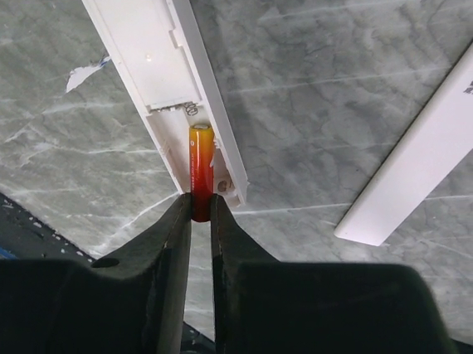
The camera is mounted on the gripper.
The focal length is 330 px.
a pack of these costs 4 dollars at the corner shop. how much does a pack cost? 4 dollars
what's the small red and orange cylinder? a battery
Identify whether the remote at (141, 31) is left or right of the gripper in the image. Hmm, left.
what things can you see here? a battery, an open white device, a long white plastic piece, a marbled surface, black gripper fingers
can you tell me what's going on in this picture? a black gripper is holding a battery at the open compartment of a white plastic device on a grey marbled surface.
